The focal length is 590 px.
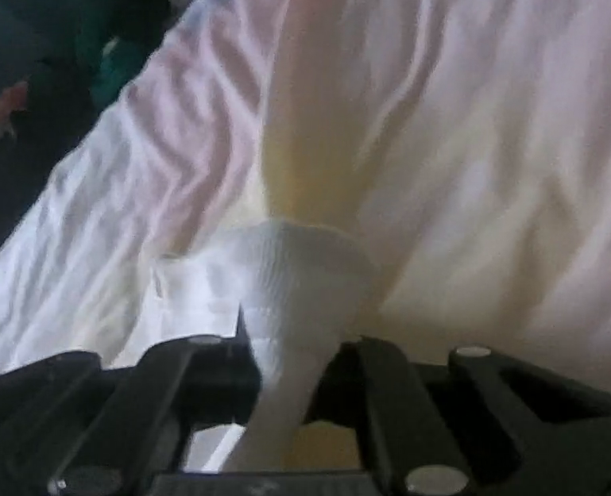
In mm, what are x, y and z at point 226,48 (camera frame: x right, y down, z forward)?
(-64, -161, 455)

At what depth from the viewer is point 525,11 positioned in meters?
0.268

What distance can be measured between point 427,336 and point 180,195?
0.224m

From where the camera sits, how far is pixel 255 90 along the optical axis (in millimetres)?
392

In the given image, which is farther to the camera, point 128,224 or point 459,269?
point 128,224

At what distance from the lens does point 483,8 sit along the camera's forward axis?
29.1 centimetres

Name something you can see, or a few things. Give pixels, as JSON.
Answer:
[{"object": "garment", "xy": [296, 283]}]

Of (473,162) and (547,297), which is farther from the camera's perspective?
(473,162)

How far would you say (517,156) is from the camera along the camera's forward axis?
235mm

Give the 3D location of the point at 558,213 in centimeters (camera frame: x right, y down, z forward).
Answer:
(9.5, -1.1, 20.8)

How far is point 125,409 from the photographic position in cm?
7.3

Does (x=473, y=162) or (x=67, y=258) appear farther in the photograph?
(x=67, y=258)

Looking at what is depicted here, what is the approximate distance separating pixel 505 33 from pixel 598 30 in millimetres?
56

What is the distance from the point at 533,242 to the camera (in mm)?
211

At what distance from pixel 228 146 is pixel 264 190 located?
73 mm

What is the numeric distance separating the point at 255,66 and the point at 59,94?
799 millimetres

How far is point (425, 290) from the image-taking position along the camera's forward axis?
235 millimetres

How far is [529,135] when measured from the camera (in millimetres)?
235
